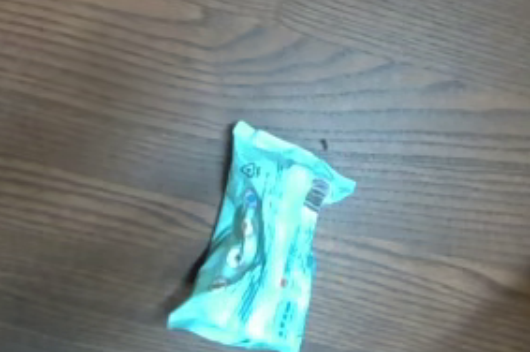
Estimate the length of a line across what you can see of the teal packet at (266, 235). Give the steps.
Actual span ~ 12.4 cm
Edge pixels: (230, 346), (296, 147)
Span in the image = sqrt((296 - 230)**2 + (346 - 147)**2) = 210 px
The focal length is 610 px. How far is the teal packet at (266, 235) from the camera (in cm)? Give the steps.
Depth = focal length * actual span / span in the image = 610 * 12.4 / 210 = 36.0 cm
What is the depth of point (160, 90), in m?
0.383
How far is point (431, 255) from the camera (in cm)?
40.5
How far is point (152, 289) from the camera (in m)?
0.371
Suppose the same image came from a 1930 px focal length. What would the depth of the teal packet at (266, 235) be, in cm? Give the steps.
Depth = focal length * actual span / span in the image = 1930 * 12.4 / 210 = 114.0 cm
